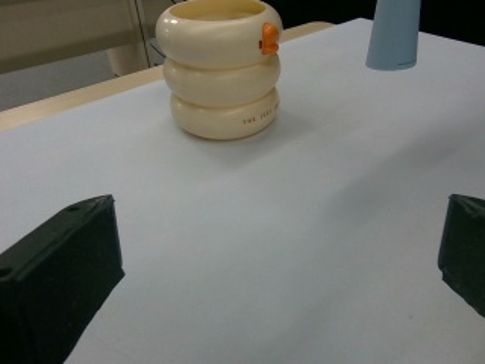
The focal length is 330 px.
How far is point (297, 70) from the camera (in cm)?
41.8
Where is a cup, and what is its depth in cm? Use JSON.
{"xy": [222, 69], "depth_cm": 25.5}
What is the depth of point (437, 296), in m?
0.184
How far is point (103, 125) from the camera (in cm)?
32.5
